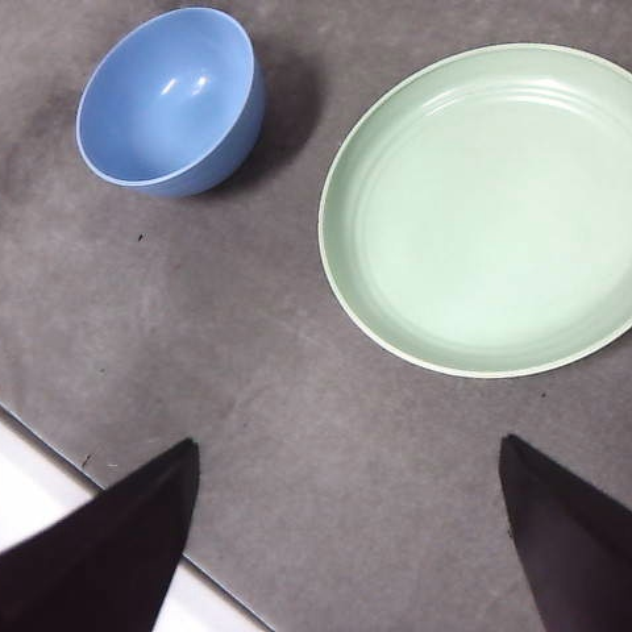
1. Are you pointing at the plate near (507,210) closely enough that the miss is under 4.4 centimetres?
no
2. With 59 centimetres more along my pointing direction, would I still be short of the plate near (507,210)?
no
